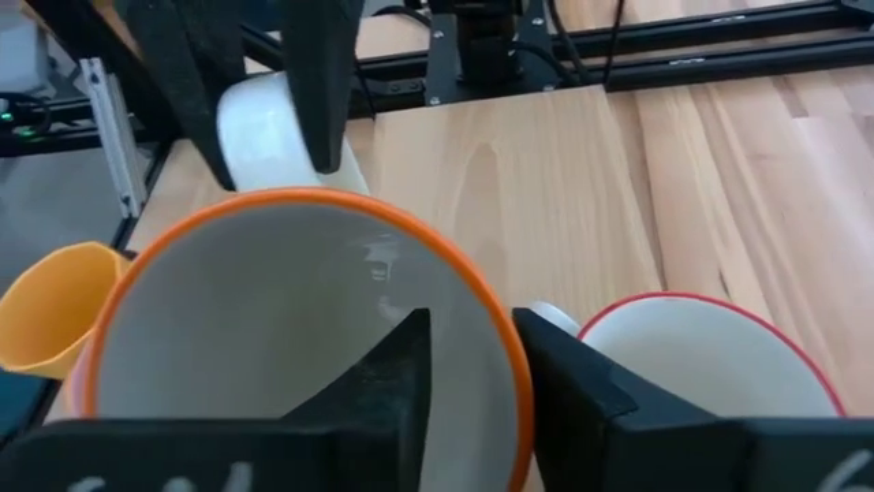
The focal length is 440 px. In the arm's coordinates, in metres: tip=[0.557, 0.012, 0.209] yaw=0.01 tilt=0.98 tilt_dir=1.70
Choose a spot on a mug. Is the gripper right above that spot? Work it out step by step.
Mug: at (275, 286)
Spot straight below the gripper: (474, 323)
Gap right in the image ≈ -0.049 m
Gap up in the image ≈ 0.008 m
Image right, in the arm's axes = (cos(yaw), sin(yaw)) = (cos(0.01), sin(0.01)) = (1.000, 0.010)
Image up, in the arm's axes = (-sin(yaw), cos(yaw)) = (-0.010, 1.000)
Move = gap right · image right + gap up · image up = -0.049 · (1.000, 0.010) + 0.008 · (-0.010, 1.000) = (-0.049, 0.008) m
New position = tip + move = (0.557, 0.012) + (-0.049, 0.008) = (0.508, 0.020) m
Distance to move = √((-0.049)² + 0.008²) = 0.050 m
Lined up (within 0.02 m)? 0.050 ≥ 0.02, so no
